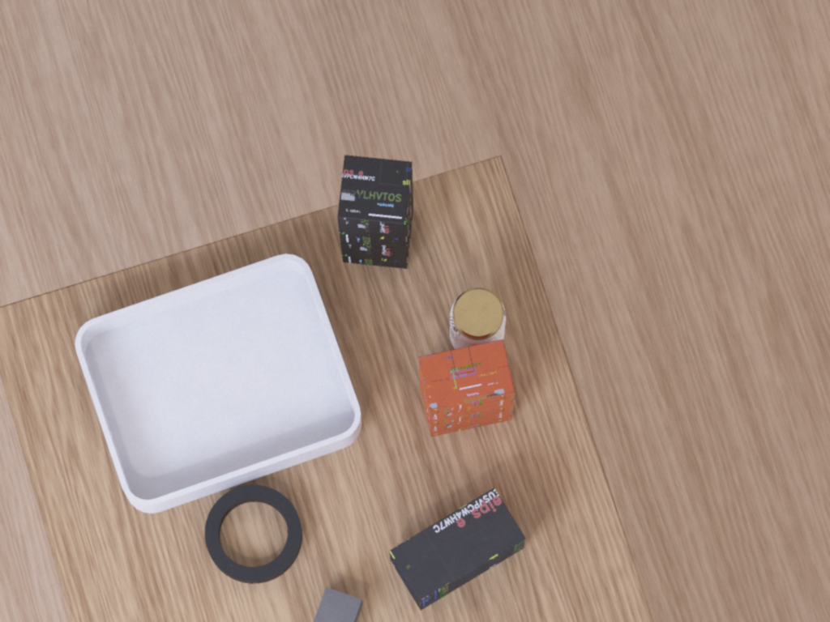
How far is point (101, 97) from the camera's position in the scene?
181.75 inches

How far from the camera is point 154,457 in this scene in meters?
3.728

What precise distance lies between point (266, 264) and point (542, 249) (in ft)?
2.993

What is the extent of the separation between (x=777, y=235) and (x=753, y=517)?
390 millimetres

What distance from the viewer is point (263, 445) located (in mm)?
3730

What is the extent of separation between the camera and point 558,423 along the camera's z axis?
3.736m

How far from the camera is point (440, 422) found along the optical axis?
3656 millimetres

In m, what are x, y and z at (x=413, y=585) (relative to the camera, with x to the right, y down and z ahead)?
(-0.001, 0.296, 3.618)

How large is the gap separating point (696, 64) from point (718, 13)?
0.080 metres

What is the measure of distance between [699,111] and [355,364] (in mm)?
1025

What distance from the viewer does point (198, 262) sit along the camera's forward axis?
3.778 m

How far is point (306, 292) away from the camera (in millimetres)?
3766

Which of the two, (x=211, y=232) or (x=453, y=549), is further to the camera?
(x=211, y=232)

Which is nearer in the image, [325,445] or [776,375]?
[325,445]

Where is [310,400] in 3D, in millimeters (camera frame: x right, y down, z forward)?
(-117, 100, 3740)

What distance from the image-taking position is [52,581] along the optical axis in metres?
4.475

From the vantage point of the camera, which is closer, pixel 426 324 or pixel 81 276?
pixel 426 324
